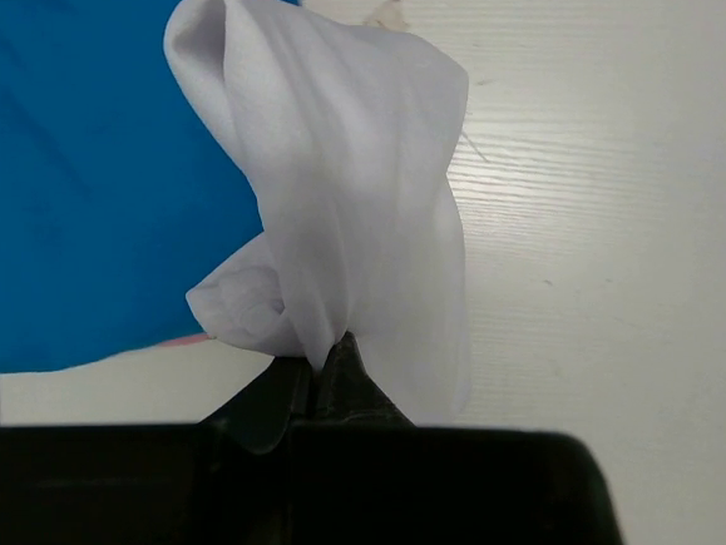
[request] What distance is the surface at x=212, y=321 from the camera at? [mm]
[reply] about 138mm
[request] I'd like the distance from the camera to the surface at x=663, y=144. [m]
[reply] about 0.301m
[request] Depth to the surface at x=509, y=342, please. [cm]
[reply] about 32.2cm
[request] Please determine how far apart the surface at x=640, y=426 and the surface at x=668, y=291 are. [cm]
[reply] about 9.0cm
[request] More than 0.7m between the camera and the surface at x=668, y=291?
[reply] no
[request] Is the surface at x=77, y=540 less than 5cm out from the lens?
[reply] yes
